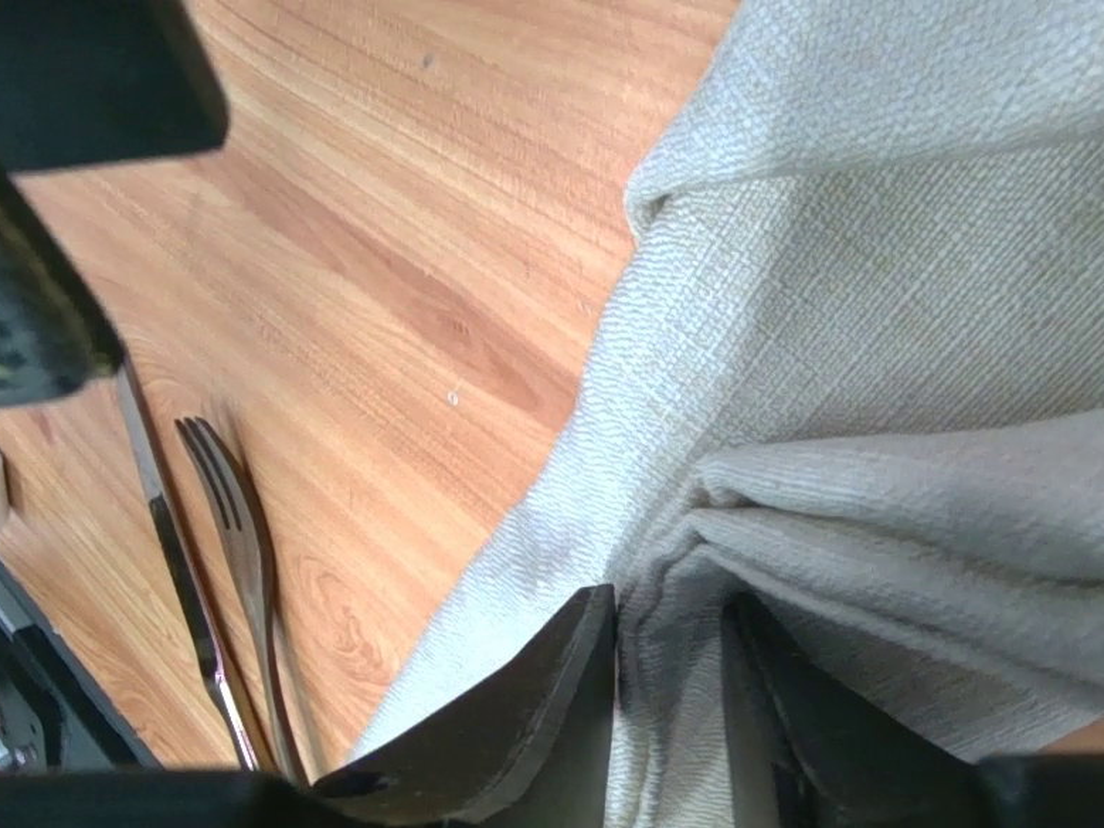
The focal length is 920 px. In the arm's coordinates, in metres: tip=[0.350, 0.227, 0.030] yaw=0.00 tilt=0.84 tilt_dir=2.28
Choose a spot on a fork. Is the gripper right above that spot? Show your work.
Fork: pixel (227, 487)
Going straight down, the gripper lands at: (669, 612)
Error right in the image: about -0.168 m
Error up in the image: about -0.007 m, ignoring height (the point only appears above the landing spot because of the viewpoint)
Image right, in the arm's axes = (cos(yaw), sin(yaw)) = (cos(0.00), sin(0.00)) = (1.000, 0.000)
Image up, in the arm's axes = (-sin(yaw), cos(yaw)) = (0.000, 1.000)
Move = error right * image right + error up * image up = -0.168 * (1.000, 0.000) + (-0.007) * (0.000, 1.000) = (-0.168, -0.007) m
New position = tip + move = (0.350, 0.227) + (-0.168, -0.007) = (0.182, 0.220) m
Length of the move = sqrt((-0.168)^2 + (-0.007)^2) = 0.168 m
Lined up (within 0.02 m)? 0.168 >= 0.02, so no
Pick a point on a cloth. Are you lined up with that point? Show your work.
Cloth: pixel (1090, 370)
Going straight down, the gripper lands at: (669, 612)
Error right in the image: about 0.058 m
Error up in the image: about 0.043 m
Image right, in the arm's axes = (cos(yaw), sin(yaw)) = (cos(0.00), sin(0.00)) = (1.000, 0.000)
Image up, in the arm's axes = (-sin(yaw), cos(yaw)) = (0.000, 1.000)
Move = error right * image right + error up * image up = 0.058 * (1.000, 0.000) + 0.043 * (0.000, 1.000) = (0.058, 0.043) m
New position = tip + move = (0.350, 0.227) + (0.058, 0.043) = (0.408, 0.270) m
Length of the move = sqrt(0.058^2 + 0.043^2) = 0.072 m
Lined up (within 0.02 m)? 0.072 >= 0.02, so no
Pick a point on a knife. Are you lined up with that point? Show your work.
Knife: pixel (221, 678)
Going straight down, the gripper lands at: (669, 612)
Error right in the image: about -0.200 m
Error up in the image: about -0.078 m
Image right, in the arm's axes = (cos(yaw), sin(yaw)) = (cos(0.00), sin(0.00)) = (1.000, 0.000)
Image up, in the arm's axes = (-sin(yaw), cos(yaw)) = (0.000, 1.000)
Move = error right * image right + error up * image up = -0.200 * (1.000, 0.000) + (-0.078) * (0.000, 1.000) = (-0.200, -0.078) m
New position = tip + move = (0.350, 0.227) + (-0.200, -0.078) = (0.150, 0.149) m
Length of the move = sqrt((-0.200)^2 + (-0.078)^2) = 0.215 m
Lined up (within 0.02 m)? 0.215 >= 0.02, so no
